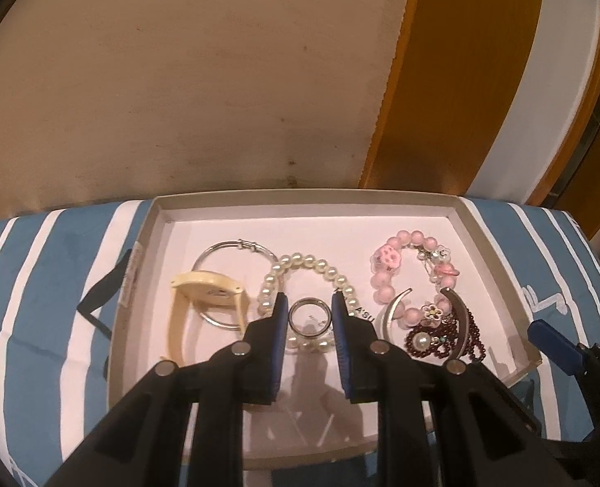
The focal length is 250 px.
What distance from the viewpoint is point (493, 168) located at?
0.276 meters

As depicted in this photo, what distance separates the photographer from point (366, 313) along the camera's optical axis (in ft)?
0.556

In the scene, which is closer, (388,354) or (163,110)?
(388,354)

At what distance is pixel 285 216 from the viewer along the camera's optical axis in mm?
219

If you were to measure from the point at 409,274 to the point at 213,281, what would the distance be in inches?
5.94

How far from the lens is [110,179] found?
0.792 ft

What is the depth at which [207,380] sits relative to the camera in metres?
0.064

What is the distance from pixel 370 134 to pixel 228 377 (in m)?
0.253

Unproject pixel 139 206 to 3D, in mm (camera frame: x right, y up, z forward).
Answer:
(-165, 37, 219)

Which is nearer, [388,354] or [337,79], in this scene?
[388,354]

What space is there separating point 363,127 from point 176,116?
19.0 centimetres

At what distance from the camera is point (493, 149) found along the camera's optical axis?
0.248m

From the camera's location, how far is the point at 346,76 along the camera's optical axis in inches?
7.52

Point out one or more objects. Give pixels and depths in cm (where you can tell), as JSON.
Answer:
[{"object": "small silver ring", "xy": [310, 317]}, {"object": "white pearl bracelet", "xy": [308, 264]}, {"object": "black strap", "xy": [102, 291], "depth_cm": 15.6}, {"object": "pink bead bracelet", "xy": [410, 258]}, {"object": "cream watch", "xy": [206, 293], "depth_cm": 14.2}, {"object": "shallow grey tray", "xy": [307, 199], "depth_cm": 21.3}]

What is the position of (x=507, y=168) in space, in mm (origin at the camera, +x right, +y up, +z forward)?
(317, 115, 276)

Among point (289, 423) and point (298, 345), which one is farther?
point (298, 345)

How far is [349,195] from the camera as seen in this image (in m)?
0.215

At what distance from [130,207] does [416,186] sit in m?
0.327
